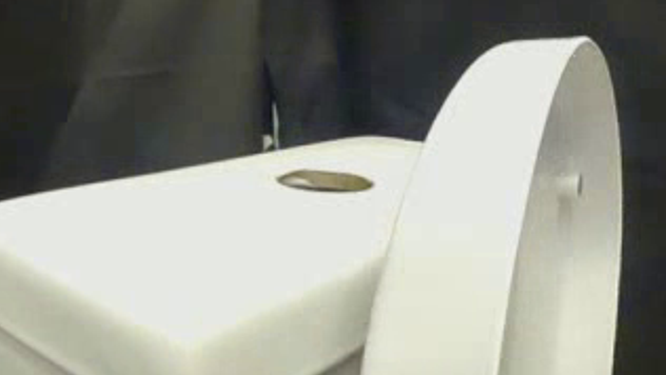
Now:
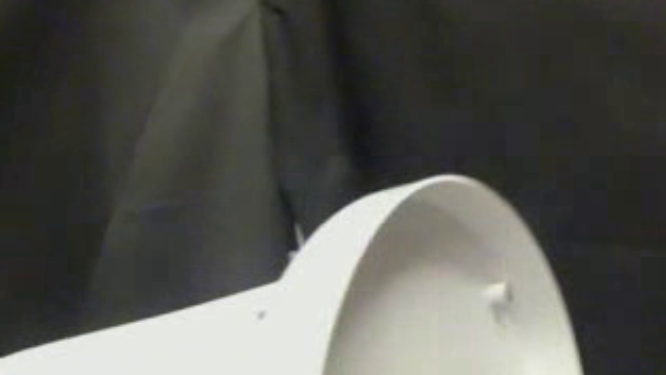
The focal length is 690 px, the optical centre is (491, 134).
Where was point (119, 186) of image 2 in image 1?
[94, 51]
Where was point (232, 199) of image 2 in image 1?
[212, 71]
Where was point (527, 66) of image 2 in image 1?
out of view
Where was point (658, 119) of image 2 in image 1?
[660, 43]
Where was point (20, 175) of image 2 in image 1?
out of view
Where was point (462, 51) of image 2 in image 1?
out of view
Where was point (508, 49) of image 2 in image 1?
out of view
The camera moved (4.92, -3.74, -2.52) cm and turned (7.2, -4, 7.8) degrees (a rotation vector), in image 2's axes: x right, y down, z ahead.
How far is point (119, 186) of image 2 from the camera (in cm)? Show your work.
Same point in image 1: (94, 51)
Lens distortion: too large to triangulate
Estimated depth ≈ 88.8 cm
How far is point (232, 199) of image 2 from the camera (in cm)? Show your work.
Same point in image 1: (212, 71)
Lens distortion: too large to triangulate
Estimated depth ≈ 103.8 cm
